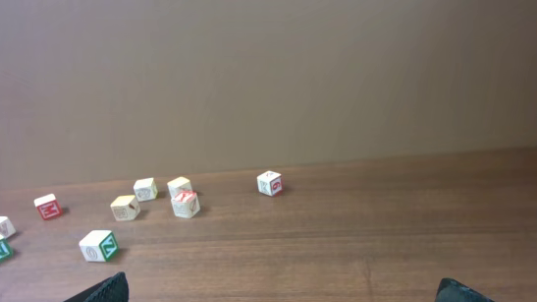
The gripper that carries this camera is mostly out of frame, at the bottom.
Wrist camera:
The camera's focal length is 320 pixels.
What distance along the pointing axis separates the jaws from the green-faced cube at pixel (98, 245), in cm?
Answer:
25.9 cm
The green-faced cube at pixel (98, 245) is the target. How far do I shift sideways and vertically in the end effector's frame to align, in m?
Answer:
Left 0.237 m and down 0.178 m
